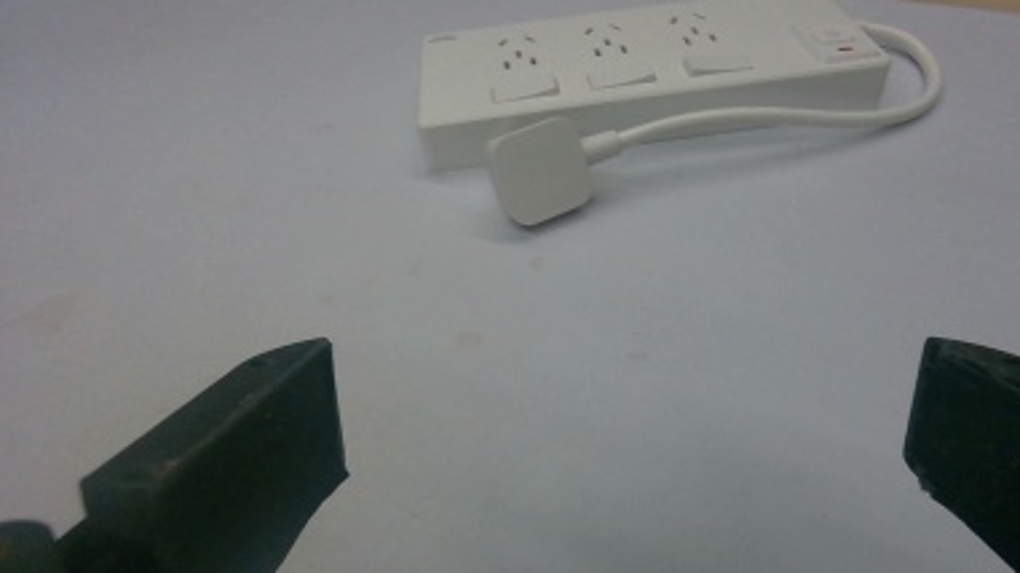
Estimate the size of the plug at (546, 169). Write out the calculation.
Actual span ≈ 3.8 cm
Endpoints: (497, 187), (588, 156)
Apparent span = √((588 − 497)² + (187 − 156)²) = 96 px
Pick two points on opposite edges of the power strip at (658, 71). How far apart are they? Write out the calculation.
Actual span ≈ 20.7 cm
Endpoints: (421, 105), (872, 41)
Apparent span = √((872 − 421)² + (105 − 41)²) = 456 px
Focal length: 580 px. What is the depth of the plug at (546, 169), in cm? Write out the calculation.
Distance from the camera = focal length × actual span ÷ apparent span = 580 × 3.8 ÷ 96 = 23.0 cm
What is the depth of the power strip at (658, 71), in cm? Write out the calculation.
Distance from the camera = focal length × actual span ÷ apparent span = 580 × 20.7 ÷ 456 = 26.3 cm
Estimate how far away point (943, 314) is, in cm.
19.8
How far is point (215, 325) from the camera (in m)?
0.216
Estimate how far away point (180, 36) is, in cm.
38.2
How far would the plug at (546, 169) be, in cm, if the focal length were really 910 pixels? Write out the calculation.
Distance from the camera = focal length × actual span ÷ apparent span = 910 × 3.8 ÷ 96 = 36.0 cm
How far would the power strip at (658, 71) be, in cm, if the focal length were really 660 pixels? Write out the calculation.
Distance from the camera = focal length × actual span ÷ apparent span = 660 × 20.7 ÷ 456 = 30.0 cm
